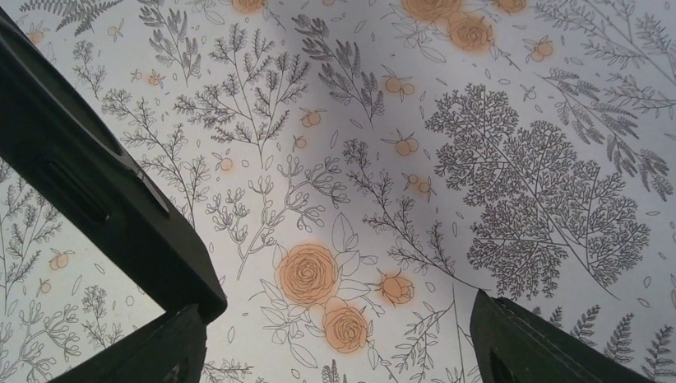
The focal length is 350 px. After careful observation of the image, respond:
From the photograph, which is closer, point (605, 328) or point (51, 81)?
point (51, 81)

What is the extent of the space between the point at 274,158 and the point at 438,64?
13.4 cm

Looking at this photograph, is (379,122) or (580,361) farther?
(379,122)

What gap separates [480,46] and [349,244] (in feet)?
0.551

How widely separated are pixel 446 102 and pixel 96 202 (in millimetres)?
218

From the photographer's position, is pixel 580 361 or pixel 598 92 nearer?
pixel 580 361

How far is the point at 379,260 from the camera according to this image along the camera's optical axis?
0.223 meters

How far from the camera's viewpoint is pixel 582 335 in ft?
0.659

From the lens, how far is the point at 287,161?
0.245 metres

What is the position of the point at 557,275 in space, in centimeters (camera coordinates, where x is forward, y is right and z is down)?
(21.0, 13.2, 5.0)

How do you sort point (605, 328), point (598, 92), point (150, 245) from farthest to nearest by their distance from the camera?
point (598, 92)
point (605, 328)
point (150, 245)

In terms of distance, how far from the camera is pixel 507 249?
216 millimetres

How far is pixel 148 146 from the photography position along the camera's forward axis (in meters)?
0.260

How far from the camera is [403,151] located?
23.9 centimetres

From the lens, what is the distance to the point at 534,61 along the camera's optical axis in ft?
0.801

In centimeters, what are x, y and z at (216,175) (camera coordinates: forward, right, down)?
(24.8, -8.5, -1.1)

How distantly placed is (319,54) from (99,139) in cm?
19.7

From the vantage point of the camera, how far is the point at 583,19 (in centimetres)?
24.8

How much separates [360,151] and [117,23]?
232 mm

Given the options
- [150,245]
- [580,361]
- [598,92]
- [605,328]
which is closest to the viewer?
[580,361]

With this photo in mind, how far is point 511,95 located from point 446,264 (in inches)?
4.85

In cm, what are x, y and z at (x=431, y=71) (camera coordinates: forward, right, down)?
(25.0, 6.6, -8.5)

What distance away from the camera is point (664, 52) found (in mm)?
236
